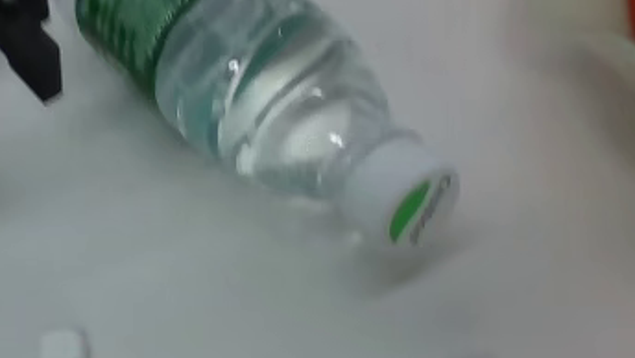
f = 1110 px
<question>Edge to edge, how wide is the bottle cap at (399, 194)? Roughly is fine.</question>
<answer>1 inch</answer>
